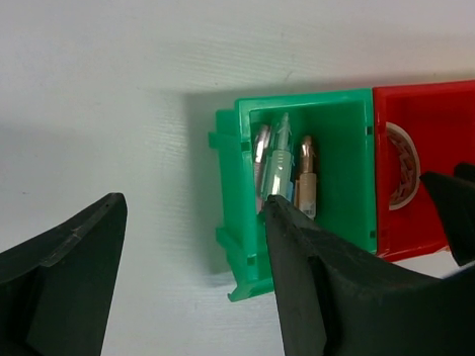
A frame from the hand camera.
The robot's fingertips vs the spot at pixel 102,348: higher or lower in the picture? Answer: higher
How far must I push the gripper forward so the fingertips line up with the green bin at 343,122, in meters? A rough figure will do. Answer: 0.15m
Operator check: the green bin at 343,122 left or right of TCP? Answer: right
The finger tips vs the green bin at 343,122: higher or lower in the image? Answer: lower
